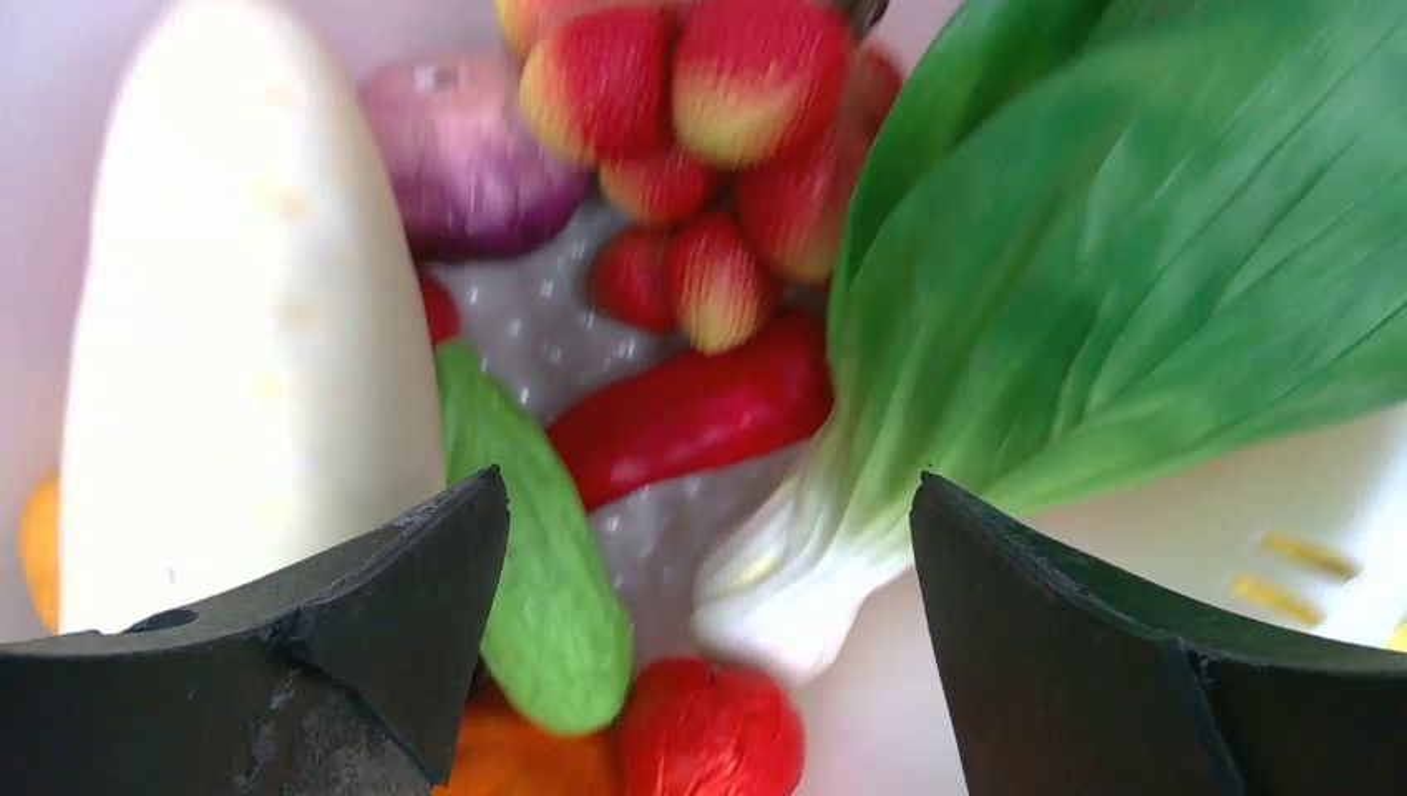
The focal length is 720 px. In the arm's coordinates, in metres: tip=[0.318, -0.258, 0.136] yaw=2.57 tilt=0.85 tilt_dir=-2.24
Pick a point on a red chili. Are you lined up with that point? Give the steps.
Red chili: pixel (697, 407)
Going straight down, the gripper lands at: (683, 449)
Error right in the image ≈ 0.004 m
Error up in the image ≈ 0.013 m
Image right, in the arm's axes = (cos(yaw), sin(yaw)) = (cos(2.57), sin(2.57)) = (-0.841, 0.541)
Image up, in the arm's axes = (-sin(yaw), cos(yaw)) = (-0.541, -0.841)
Move = error right × image right + error up × image up = 0.004 × (-0.841, 0.541) + 0.013 × (-0.541, -0.841) = (-0.010, -0.009) m
New position = tip + move = (0.318, -0.258) + (-0.010, -0.009) = (0.308, -0.267) m
Length of the move = √((-0.010)² + (-0.009)²) = 0.013 m
Lined up (within 0.02 m)? 0.013 < 0.02, so yes
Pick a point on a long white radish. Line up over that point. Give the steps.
Long white radish: pixel (233, 315)
Going straight down, the gripper lands at: (683, 449)
Error right in the image ≈ -0.089 m
Error up in the image ≈ 0.033 m
Image right, in the arm's axes = (cos(yaw), sin(yaw)) = (cos(2.57), sin(2.57)) = (-0.841, 0.541)
Image up, in the arm's axes = (-sin(yaw), cos(yaw)) = (-0.541, -0.841)
Move = error right × image right + error up × image up = -0.089 × (-0.841, 0.541) + 0.033 × (-0.541, -0.841) = (0.057, -0.076) m
New position = tip + move = (0.318, -0.258) + (0.057, -0.076) = (0.375, -0.334) m
Length of the move = √(0.057² + (-0.076)²) = 0.095 m
Lined up to begin with (within 0.02 m)? 0.095 ≥ 0.02, so no
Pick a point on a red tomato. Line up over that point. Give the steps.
Red tomato: pixel (714, 730)
Going straight down, the gripper lands at: (683, 449)
Error right in the image ≈ 0.008 m
Error up in the image ≈ -0.078 m
Image right, in the arm's axes = (cos(yaw), sin(yaw)) = (cos(2.57), sin(2.57)) = (-0.841, 0.541)
Image up, in the arm's axes = (-sin(yaw), cos(yaw)) = (-0.541, -0.841)
Move = error right × image right + error up × image up = 0.008 × (-0.841, 0.541) + (-0.078) × (-0.541, -0.841) = (0.035, 0.070) m
New position = tip + move = (0.318, -0.258) + (0.035, 0.070) = (0.353, -0.188) m
Length of the move = √(0.035² + 0.070²) = 0.078 m
Lined up to begin with (within 0.02 m)? 0.078 ≥ 0.02, so no
